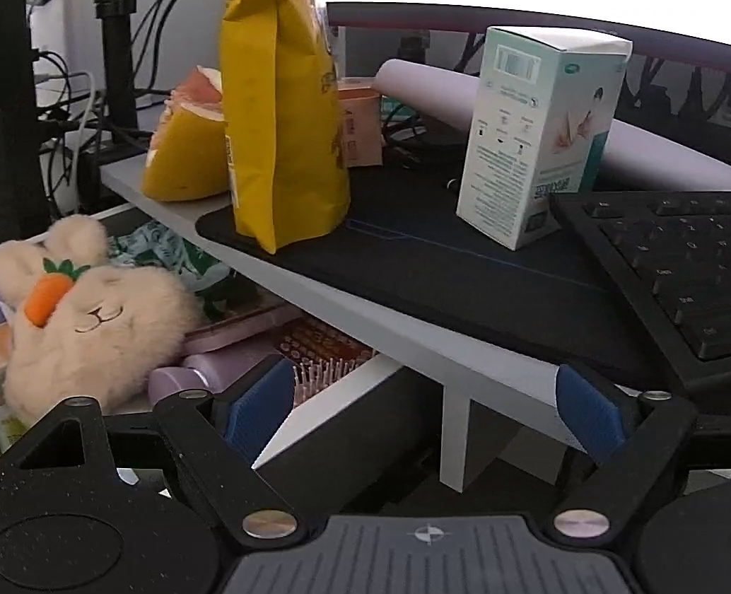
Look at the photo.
depth check: the lilac bottle @ (218, 370) beyond the green patterned packet @ (176, 254)?
Options: No | Yes
No
What's the range from the camera to the cream plush rabbit @ (91, 317)?
Options: 134 millimetres | 61 millimetres | 28 millimetres | 292 millimetres
292 millimetres
Which is farther out, the hairbrush @ (324, 363) or point (367, 368)?
Options: point (367, 368) | the hairbrush @ (324, 363)
the hairbrush @ (324, 363)
How far off is point (688, 235) from whoever took this picture?
Options: 335 millimetres | 868 millimetres | 209 millimetres | 540 millimetres
209 millimetres
What's the camera's distance to point (6, 2)?
Options: 202 millimetres | 329 millimetres | 77 millimetres | 124 millimetres
329 millimetres
